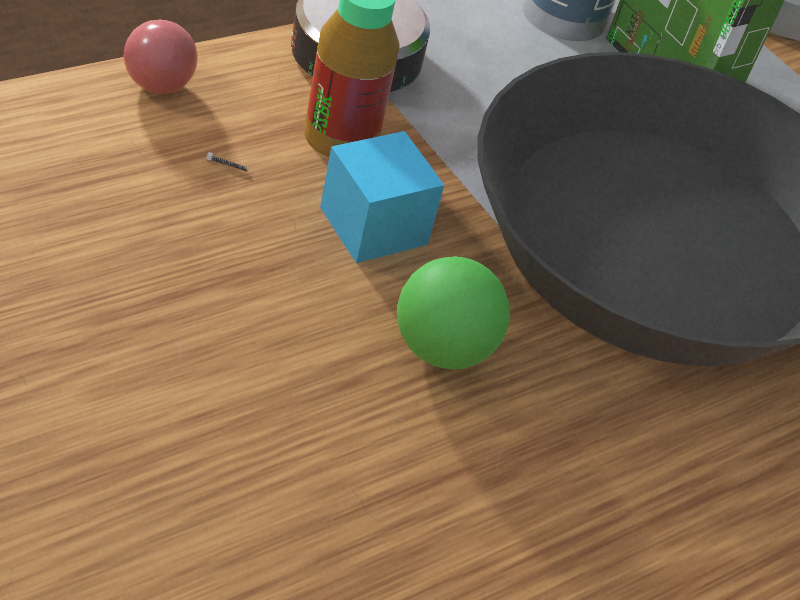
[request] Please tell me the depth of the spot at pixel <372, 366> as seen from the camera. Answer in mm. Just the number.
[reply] 641
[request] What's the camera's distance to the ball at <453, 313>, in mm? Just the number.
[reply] 609
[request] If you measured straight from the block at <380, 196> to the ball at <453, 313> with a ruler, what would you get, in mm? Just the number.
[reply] 87
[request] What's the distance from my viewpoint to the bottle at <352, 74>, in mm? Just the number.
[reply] 697
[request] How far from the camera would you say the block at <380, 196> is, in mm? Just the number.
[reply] 660
